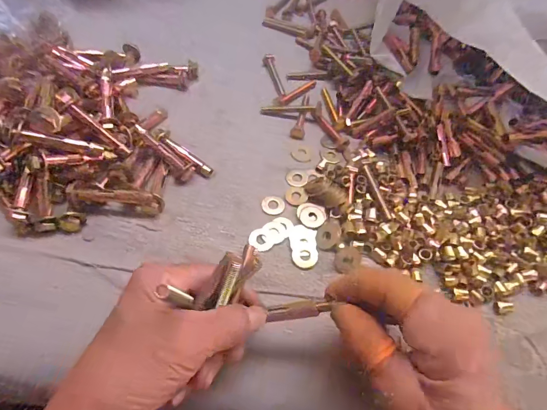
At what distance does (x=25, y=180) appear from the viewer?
0.269 m

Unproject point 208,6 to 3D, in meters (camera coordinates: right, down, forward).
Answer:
(-0.084, -0.258, 0.469)

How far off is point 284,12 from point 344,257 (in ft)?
1.152

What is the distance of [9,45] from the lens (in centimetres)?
33.5

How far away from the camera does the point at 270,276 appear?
279 mm

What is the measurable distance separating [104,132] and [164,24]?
8.29 inches

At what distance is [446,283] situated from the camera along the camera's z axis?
0.283 metres

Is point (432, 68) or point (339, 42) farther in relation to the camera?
point (339, 42)

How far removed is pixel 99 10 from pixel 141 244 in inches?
12.60

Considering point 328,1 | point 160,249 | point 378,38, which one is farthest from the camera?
point 328,1

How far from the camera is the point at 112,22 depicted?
0.427 meters

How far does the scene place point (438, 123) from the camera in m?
0.365

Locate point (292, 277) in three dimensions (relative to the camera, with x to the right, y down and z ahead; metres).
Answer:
(0.015, 0.056, 0.282)

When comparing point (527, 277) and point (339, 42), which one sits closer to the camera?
point (527, 277)

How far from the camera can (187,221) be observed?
300mm

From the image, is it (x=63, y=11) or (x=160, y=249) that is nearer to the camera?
(x=160, y=249)

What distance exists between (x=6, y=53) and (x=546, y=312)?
1.661 ft

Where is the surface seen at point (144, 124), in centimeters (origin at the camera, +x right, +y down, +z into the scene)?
(-12.0, -7.5, 33.4)

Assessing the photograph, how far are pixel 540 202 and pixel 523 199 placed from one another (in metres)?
0.013

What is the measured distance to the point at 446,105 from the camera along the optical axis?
1.239 feet

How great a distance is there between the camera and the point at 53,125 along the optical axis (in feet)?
0.900

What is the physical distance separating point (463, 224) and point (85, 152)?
0.314 metres

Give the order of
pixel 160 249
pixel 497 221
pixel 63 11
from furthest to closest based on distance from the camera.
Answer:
pixel 63 11 > pixel 497 221 > pixel 160 249
